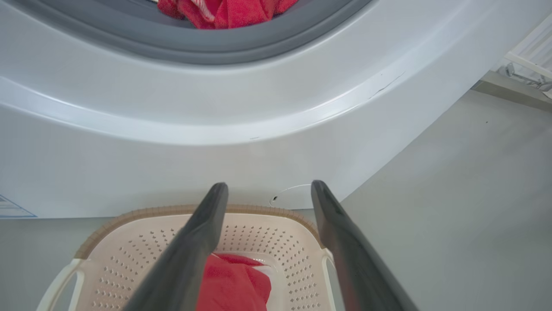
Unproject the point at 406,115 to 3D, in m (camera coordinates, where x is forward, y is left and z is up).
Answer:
(0.242, -0.151, 0.060)

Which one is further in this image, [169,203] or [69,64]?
[169,203]

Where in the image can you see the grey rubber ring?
[215,52]

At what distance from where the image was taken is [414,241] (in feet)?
1.647

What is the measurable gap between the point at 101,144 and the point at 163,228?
0.428 ft

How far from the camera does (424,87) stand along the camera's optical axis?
20.8 cm

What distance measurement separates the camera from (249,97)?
20.5cm

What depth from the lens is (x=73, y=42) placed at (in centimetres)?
14.0

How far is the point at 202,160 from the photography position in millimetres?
245

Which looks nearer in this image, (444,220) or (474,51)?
(474,51)

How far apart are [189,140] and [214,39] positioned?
102 millimetres

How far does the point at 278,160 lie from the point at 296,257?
0.163 m

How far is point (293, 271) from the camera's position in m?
0.341

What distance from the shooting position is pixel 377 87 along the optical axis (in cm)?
20.4

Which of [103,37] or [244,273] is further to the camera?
[244,273]

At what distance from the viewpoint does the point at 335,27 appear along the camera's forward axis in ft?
0.550

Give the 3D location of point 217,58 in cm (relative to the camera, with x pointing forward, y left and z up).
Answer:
(17.1, 4.9, 8.9)

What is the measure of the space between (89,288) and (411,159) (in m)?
0.810
